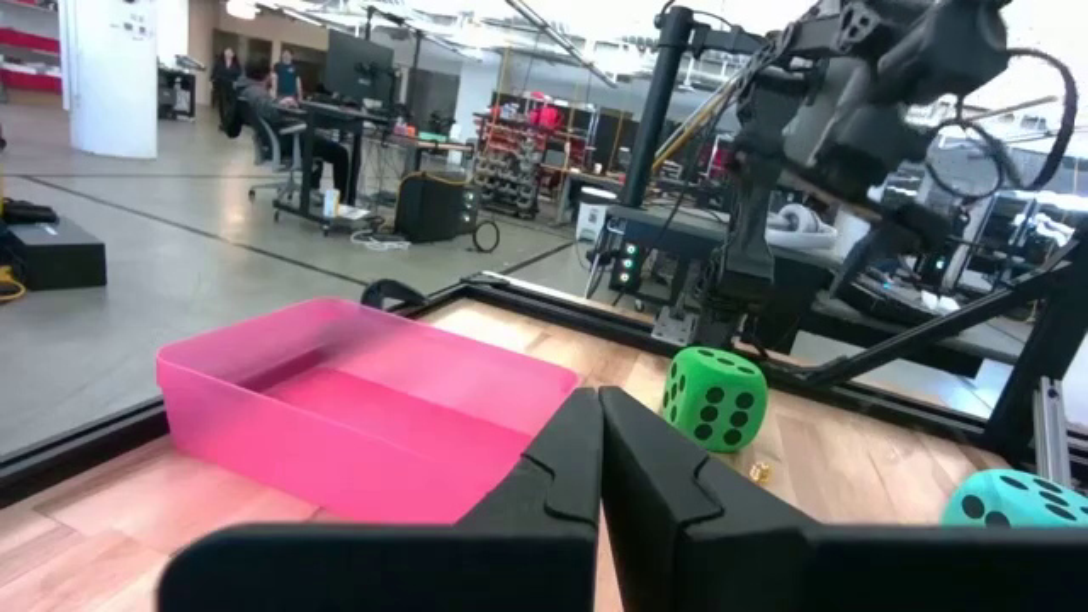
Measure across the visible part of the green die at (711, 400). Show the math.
Physical span ~ 9.5 cm
Edge pixels: (664, 392), (765, 409)
Span in the image = sqrt((765 - 664)**2 + (409 - 392)**2) = 102 px
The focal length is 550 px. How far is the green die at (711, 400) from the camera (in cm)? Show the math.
Distance from the camera = focal length * physical span / span in the image = 550 * 9.5 / 102 = 51.2 cm
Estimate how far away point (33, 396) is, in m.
1.79
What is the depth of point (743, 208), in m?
0.66
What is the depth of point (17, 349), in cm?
203.3
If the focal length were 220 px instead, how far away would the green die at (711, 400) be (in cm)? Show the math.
Distance from the camera = focal length * physical span / span in the image = 220 * 9.5 / 102 = 20.5 cm
